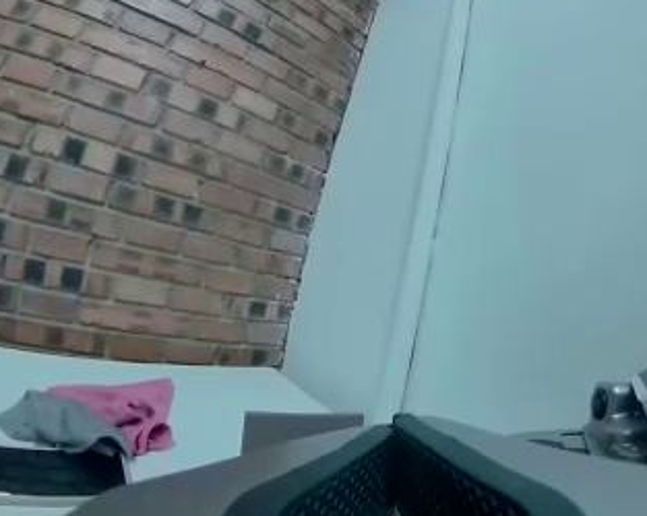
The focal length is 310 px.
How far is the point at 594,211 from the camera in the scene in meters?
0.30

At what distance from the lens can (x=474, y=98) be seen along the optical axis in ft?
1.63

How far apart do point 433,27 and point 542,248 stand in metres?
0.63

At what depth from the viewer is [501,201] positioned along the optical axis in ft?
1.35

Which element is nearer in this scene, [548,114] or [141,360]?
[548,114]

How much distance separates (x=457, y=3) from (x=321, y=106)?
1.423ft

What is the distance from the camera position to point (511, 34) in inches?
17.94

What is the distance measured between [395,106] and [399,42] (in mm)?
239

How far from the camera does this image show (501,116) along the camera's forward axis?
444 millimetres

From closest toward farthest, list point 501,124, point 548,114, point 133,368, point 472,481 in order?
1. point 472,481
2. point 548,114
3. point 501,124
4. point 133,368

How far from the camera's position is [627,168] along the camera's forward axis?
0.27 meters

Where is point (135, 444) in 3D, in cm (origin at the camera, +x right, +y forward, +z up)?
(-23.2, 32.0, -21.4)

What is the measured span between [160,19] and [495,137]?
746 millimetres

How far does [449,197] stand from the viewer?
19.43 inches

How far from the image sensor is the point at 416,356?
470 millimetres

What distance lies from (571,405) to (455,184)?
1.250 ft

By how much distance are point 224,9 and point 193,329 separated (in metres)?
0.76

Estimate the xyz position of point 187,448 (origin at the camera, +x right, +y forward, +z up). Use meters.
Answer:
(-0.182, 0.353, -0.237)

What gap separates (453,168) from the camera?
50.1 centimetres

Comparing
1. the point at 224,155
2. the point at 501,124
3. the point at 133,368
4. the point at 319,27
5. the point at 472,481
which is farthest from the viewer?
the point at 319,27

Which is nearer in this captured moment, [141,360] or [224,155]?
[141,360]

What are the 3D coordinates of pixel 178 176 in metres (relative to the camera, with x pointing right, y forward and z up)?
(-0.314, 0.659, 0.175)

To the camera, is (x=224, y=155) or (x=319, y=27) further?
(x=319, y=27)
